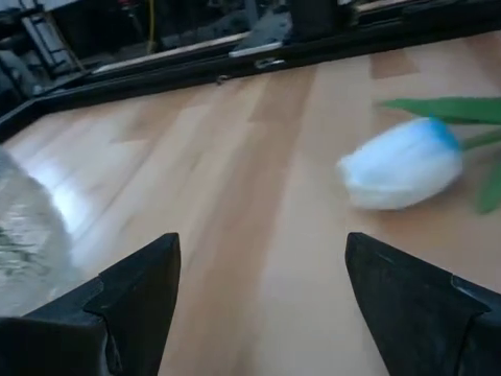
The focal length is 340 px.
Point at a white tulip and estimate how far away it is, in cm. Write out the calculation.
Pixel: (401, 168)
Edges: (349, 191), (457, 141)
Size in pixels = sqrt((457 - 349)**2 + (191 - 141)**2) = 119 px
True size ~ 4.6 cm
Depth = focal length * true size / size in pixels = 340 * 4.6 / 119 = 13.1 cm
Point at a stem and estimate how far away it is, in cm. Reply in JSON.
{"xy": [496, 136], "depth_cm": 15.8}
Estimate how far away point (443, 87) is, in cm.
21.2
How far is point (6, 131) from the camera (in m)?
0.402
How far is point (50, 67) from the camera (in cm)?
408.8
